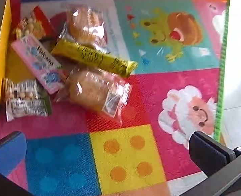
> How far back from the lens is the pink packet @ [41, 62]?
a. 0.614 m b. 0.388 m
b.
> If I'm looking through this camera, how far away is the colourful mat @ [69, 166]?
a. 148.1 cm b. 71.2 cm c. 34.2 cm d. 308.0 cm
c.
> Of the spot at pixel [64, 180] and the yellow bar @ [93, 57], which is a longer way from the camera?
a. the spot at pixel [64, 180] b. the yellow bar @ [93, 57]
b.
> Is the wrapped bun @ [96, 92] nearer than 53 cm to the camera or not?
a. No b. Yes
b.
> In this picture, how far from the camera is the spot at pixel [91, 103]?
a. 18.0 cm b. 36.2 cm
b.
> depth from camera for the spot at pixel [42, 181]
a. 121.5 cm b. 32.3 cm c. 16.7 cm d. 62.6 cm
b.
